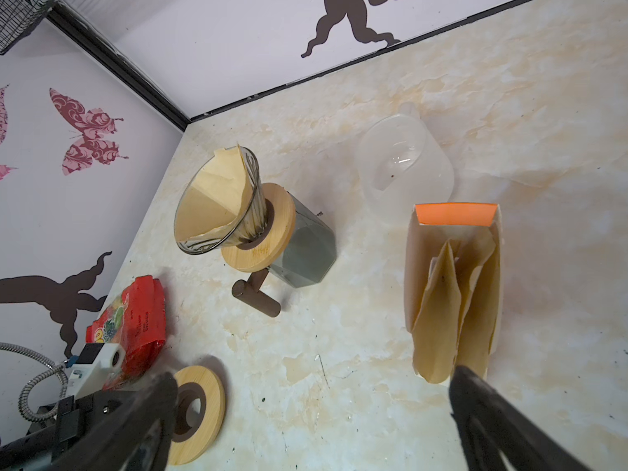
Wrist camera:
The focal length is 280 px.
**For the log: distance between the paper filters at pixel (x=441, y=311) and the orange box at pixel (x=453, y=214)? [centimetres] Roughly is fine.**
about 6 cm

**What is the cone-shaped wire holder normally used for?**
Holding a coffee filter

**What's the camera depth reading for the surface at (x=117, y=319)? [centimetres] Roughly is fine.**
about 49 cm

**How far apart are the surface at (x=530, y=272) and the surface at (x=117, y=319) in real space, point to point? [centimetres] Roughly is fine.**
about 60 cm

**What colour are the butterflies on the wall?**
The butterflies are pinkish red.

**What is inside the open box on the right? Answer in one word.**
Filters

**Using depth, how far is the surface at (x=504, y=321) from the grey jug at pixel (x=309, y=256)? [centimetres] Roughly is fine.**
about 20 cm

